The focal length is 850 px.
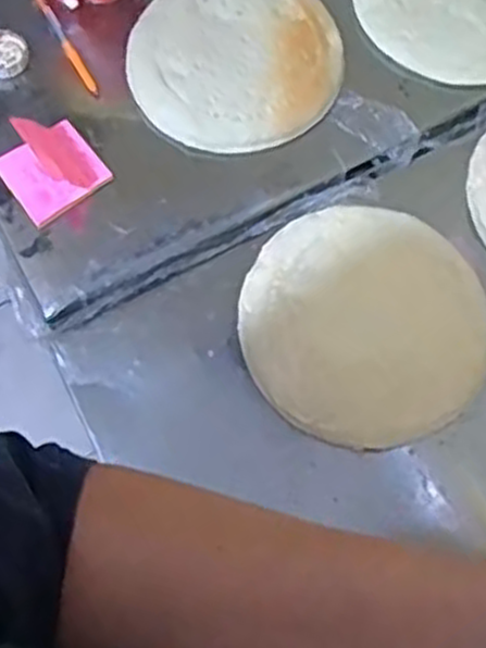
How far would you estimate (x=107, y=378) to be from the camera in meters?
0.70

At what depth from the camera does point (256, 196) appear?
73.8cm

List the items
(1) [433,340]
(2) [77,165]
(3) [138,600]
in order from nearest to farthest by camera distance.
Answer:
(3) [138,600] < (1) [433,340] < (2) [77,165]

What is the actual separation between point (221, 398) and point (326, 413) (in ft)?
0.28

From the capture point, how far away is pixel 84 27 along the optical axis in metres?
0.82

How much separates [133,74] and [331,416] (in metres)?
0.35

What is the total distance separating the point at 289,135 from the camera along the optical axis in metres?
0.74

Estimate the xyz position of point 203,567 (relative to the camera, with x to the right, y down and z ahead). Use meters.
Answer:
(-0.016, 0.095, 0.351)

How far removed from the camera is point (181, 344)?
0.70 m

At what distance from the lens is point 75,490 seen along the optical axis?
1.224 ft

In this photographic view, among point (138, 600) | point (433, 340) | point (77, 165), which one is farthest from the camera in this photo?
point (77, 165)

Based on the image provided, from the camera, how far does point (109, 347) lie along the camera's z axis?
70.3 cm

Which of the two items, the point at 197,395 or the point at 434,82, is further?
the point at 434,82

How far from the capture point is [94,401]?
0.70m

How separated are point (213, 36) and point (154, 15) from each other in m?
0.07

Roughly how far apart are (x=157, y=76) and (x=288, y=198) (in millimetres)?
161

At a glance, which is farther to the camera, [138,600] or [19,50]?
[19,50]

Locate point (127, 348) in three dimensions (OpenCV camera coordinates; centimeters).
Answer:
(-9.5, 1.9, 70.1)

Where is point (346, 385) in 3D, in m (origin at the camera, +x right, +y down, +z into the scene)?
(0.079, 0.046, 0.666)

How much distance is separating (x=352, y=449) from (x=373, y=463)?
0.061ft

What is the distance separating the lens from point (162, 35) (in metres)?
0.76

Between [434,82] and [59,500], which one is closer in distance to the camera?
[59,500]

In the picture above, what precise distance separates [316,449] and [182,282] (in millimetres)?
177
